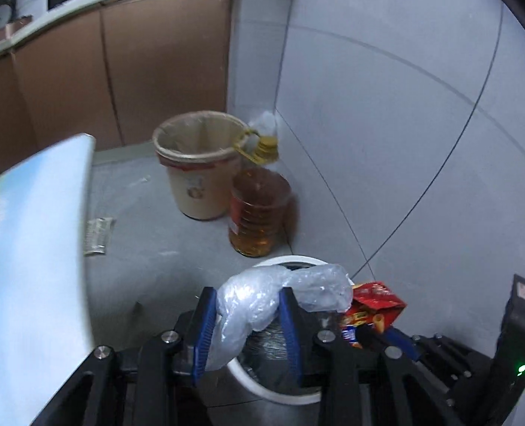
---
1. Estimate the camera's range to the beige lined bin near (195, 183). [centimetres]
60.1 cm.
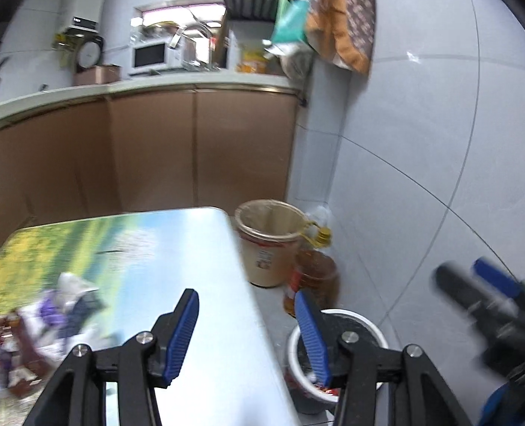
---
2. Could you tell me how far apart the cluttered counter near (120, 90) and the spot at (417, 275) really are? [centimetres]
129.1 cm.
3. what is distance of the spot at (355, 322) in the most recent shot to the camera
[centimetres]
50.3 cm.
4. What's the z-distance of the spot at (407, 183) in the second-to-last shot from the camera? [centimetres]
26.4 cm.
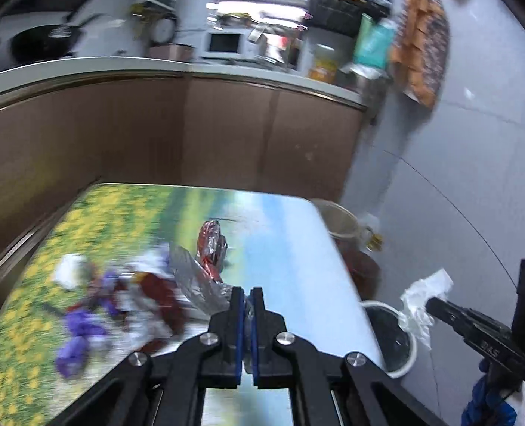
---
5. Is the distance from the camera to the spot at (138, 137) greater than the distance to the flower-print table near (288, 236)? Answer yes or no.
Yes.
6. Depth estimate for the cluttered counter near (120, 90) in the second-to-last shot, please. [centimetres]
81.8 cm.
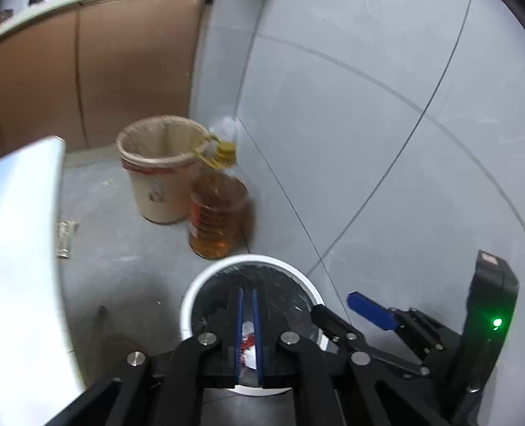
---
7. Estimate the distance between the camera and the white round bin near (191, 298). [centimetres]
32.7 cm.
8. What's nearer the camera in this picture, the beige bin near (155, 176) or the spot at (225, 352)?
The spot at (225, 352).
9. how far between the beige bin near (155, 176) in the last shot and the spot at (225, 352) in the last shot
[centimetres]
56.6 cm.
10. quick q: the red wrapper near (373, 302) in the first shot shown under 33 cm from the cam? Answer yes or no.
Yes.
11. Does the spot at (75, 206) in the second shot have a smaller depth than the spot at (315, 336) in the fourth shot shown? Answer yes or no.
No.
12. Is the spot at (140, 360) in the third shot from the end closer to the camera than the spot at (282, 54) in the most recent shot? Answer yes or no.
Yes.
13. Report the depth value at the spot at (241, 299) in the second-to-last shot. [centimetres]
10.7 cm.
